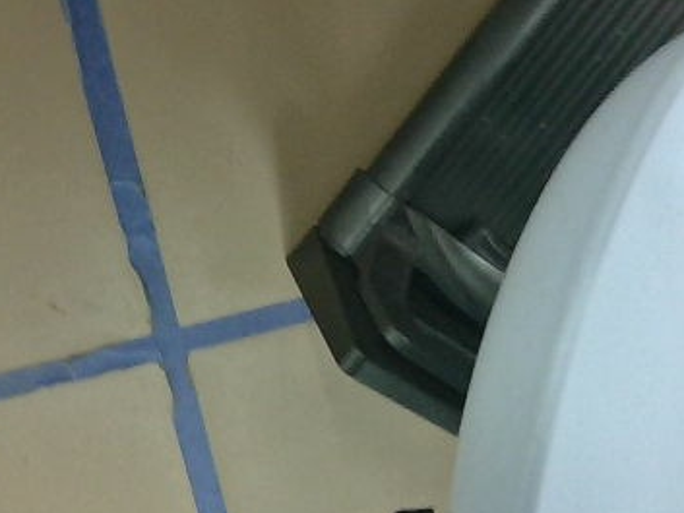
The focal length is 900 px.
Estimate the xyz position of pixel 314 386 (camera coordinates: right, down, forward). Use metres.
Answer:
(-0.010, 0.046, 0.321)

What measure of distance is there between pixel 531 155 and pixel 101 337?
6.00 inches

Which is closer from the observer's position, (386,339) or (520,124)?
(386,339)

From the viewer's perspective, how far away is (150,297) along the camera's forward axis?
0.293 m

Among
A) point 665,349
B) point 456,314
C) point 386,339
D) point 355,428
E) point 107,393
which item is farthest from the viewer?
point 355,428

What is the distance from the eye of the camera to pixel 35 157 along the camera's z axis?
0.267 meters

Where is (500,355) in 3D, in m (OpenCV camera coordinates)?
(0.023, 0.014, 0.130)

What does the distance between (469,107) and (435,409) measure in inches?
3.83

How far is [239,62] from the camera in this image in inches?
10.68

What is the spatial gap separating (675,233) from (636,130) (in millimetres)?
68

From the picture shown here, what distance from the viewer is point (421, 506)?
355 mm

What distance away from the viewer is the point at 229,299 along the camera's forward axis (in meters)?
0.300

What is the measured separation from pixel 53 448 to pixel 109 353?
3.9 centimetres

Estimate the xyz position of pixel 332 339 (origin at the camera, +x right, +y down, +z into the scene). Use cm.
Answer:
(-0.3, 2.3, 25.1)

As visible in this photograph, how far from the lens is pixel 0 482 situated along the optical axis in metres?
0.305

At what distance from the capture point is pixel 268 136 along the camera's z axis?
0.925 ft

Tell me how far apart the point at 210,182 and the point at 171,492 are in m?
0.115

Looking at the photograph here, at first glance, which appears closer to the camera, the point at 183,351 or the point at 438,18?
the point at 438,18

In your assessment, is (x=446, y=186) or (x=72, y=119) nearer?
(x=72, y=119)

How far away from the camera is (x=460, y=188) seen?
292 millimetres

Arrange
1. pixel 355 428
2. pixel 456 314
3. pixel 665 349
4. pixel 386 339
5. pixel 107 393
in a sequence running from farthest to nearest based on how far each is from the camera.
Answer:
1. pixel 355 428
2. pixel 107 393
3. pixel 456 314
4. pixel 386 339
5. pixel 665 349

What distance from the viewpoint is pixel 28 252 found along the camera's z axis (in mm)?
277

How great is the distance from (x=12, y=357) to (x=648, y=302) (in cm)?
19.6
